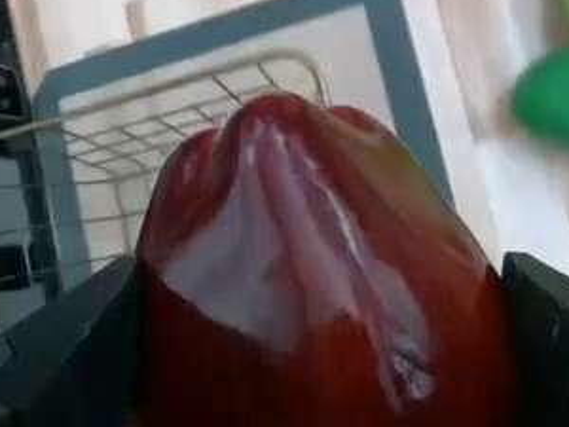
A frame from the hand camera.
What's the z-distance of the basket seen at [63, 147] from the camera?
482 mm
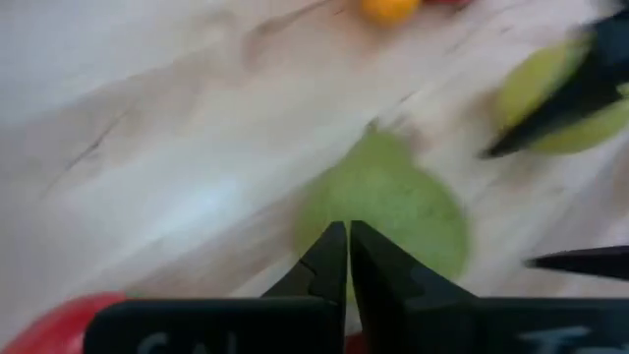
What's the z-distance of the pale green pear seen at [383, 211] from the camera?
197 mm
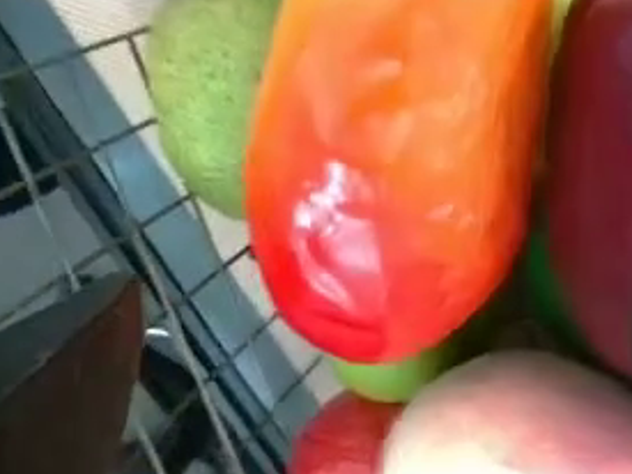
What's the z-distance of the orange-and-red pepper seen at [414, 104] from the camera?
132 mm
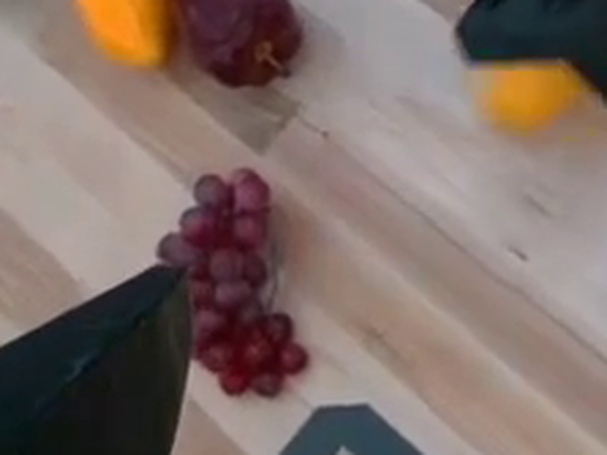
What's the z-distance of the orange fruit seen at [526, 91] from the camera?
444 mm
